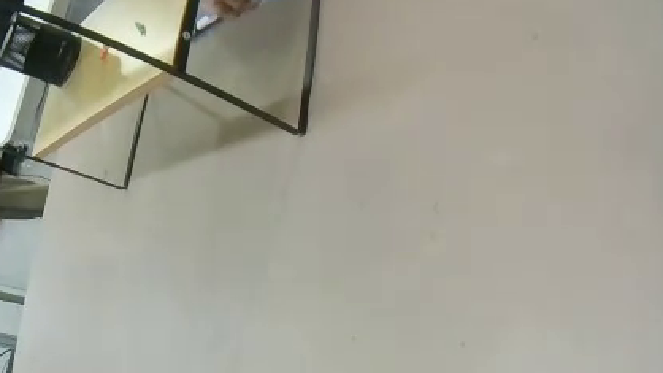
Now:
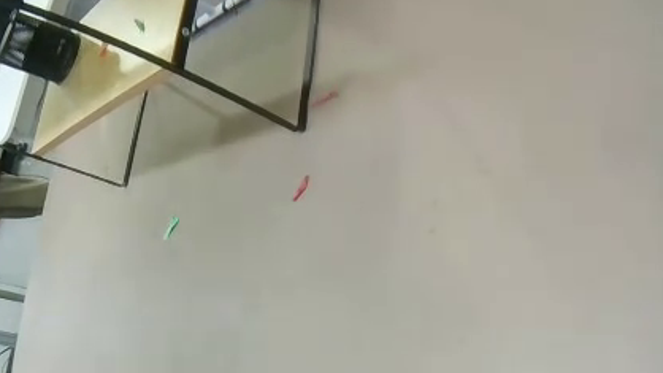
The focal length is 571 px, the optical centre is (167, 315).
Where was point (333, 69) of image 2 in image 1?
[334, 72]
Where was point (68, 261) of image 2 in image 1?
[69, 263]
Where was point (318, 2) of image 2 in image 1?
[318, 5]
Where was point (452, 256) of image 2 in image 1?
[451, 258]
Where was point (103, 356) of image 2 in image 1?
[104, 358]
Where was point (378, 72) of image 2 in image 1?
[377, 75]
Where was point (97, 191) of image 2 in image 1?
[98, 193]
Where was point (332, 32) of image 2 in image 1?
[332, 35]
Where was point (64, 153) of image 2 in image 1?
[64, 155]
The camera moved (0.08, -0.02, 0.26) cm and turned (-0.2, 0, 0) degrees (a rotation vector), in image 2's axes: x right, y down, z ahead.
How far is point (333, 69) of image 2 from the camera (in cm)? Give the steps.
Same point in image 1: (334, 72)
Lens distortion: too large to triangulate
Depth by eye ~ 52.0 cm
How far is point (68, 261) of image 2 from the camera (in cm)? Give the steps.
Same point in image 1: (69, 263)
Lens distortion: small
With the camera's turn undone = (69, 263) rotated by (0.2, 0, 0) degrees = (69, 261)
Shift in x = 69 - 68 = 1 px, too small to triangulate
Depth by eye ~ 104.2 cm
